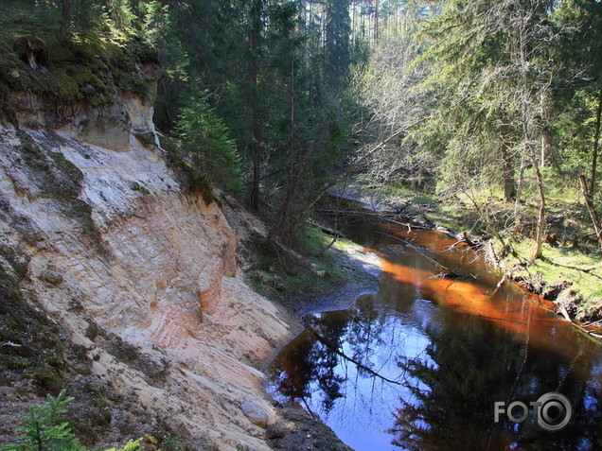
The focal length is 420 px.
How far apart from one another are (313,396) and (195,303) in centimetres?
345

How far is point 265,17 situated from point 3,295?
15139mm

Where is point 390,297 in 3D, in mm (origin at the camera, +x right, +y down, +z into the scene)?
(3347, 2698, 15935)

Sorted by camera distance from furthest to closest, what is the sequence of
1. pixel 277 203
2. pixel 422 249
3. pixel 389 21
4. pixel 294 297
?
pixel 389 21
pixel 422 249
pixel 277 203
pixel 294 297

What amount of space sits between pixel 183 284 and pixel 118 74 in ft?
17.1

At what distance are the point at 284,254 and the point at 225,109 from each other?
832cm

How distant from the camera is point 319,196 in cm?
1581

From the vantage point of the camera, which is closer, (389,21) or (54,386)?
(54,386)

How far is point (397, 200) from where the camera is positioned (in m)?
18.9

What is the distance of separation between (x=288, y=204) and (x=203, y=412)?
33.1ft

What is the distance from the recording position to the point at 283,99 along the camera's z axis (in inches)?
686

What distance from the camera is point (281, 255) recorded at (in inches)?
621

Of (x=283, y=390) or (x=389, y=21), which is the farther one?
(x=389, y=21)

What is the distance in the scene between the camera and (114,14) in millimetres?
15867

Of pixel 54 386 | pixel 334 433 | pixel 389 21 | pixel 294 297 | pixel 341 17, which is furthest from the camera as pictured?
pixel 389 21

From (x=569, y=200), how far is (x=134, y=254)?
64.0 feet

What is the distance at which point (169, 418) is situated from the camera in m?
5.32

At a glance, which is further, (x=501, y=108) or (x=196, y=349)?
(x=501, y=108)

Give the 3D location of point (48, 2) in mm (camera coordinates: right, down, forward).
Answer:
(-7260, -6426, 12019)

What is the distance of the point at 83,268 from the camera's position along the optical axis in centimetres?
697

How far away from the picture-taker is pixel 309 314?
46.0ft

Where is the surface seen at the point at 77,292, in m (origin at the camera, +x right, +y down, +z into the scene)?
(-3.49, 1.05, 6.52)

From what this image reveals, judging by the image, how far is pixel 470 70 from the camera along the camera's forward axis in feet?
65.7
